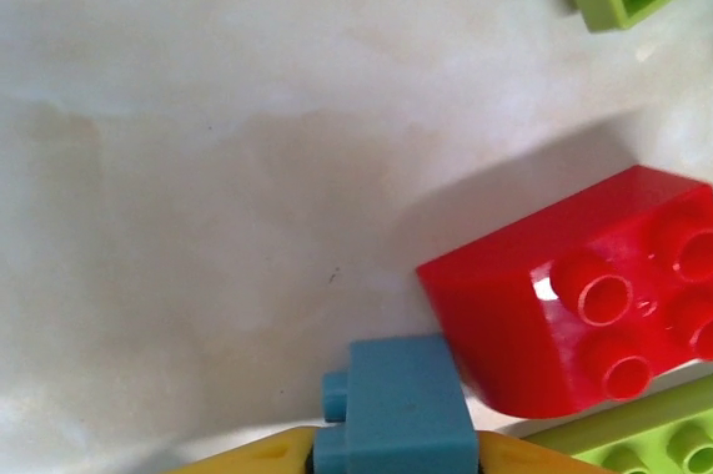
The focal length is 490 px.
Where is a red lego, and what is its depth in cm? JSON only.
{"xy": [597, 293], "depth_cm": 8.0}
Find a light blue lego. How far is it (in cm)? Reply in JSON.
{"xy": [401, 453], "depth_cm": 7.0}
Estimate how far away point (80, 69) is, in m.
0.074
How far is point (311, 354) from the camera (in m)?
0.098
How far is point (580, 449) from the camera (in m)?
0.106
